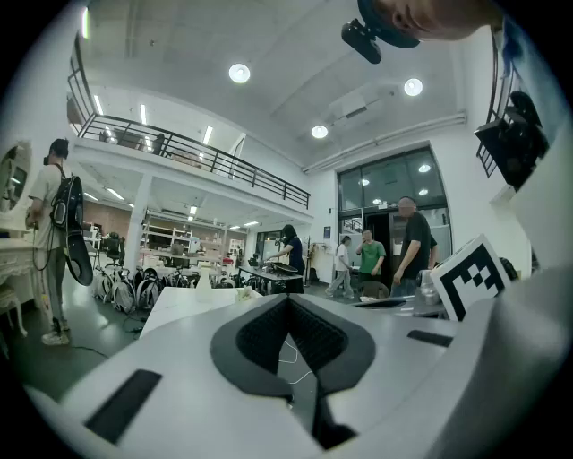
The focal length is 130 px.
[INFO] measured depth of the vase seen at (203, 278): 0.71 metres
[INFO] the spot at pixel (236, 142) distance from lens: 4.67 metres
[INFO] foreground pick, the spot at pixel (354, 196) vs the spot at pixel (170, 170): the spot at pixel (170, 170)
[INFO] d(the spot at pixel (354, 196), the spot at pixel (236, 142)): 4.96 metres
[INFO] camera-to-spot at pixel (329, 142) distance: 4.70 metres
